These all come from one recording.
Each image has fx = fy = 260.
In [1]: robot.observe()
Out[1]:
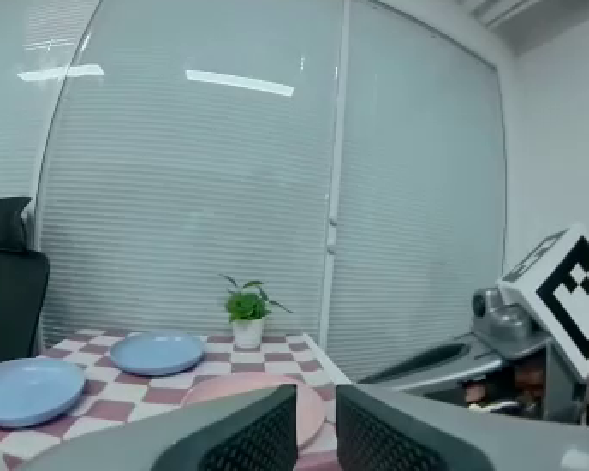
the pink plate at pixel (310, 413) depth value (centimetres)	40.5
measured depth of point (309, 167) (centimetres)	98.2
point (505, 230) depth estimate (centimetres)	123.9
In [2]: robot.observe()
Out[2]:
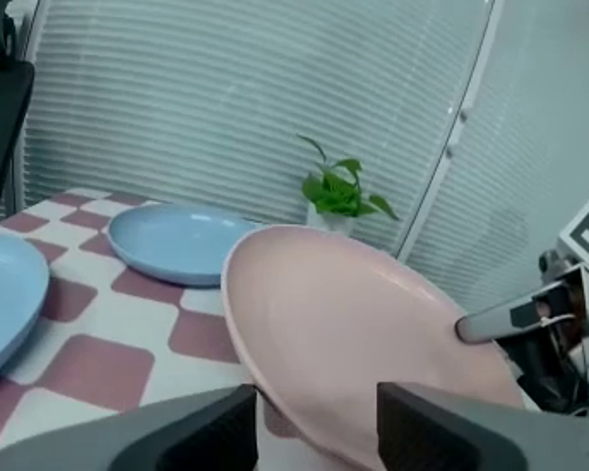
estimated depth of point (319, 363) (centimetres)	13.1
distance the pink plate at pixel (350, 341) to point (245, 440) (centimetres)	9.5
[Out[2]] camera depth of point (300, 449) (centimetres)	15.3
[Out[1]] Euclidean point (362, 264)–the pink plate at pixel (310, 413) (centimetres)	68.0
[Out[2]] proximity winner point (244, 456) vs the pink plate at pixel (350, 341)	point (244, 456)
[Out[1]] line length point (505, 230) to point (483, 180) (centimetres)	33.9
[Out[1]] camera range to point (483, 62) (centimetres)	129.0
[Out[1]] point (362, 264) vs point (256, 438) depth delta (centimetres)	93.3
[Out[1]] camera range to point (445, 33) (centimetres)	119.7
